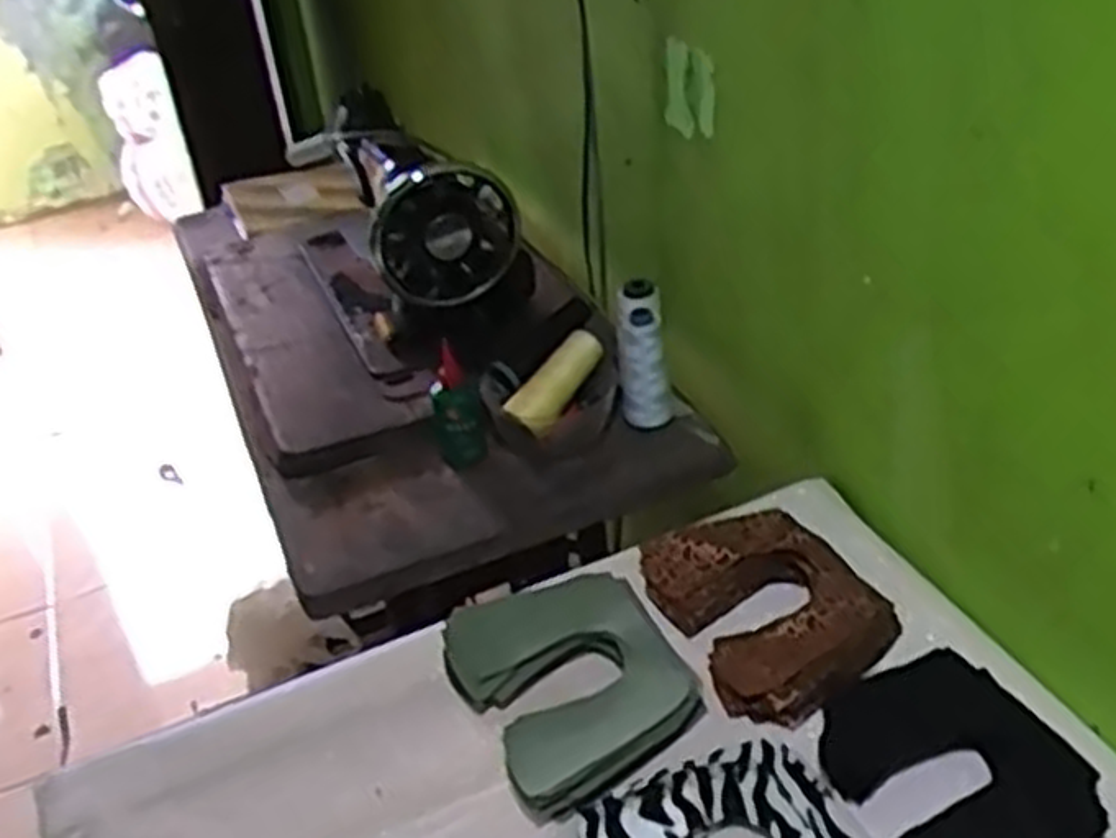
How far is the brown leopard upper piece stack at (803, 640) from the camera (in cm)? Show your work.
Endpoints: (693, 523), (820, 708)
Physical span ≈ 16.3 cm
Apparent span = √((820 − 693)² + (708 − 523)²) = 224 px
Focal length ≈ 1120 px
Distance = focal length × physical span / apparent span = 1120 × 16.3 / 224 = 81.5 cm
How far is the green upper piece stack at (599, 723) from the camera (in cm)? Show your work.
Endpoints: (465, 606), (579, 805)
Physical span ≈ 15.6 cm
Apparent span = √((579 − 465)² + (805 − 606)²) = 229 px
Distance = focal length × physical span / apparent span = 1120 × 15.6 / 229 = 76.3 cm
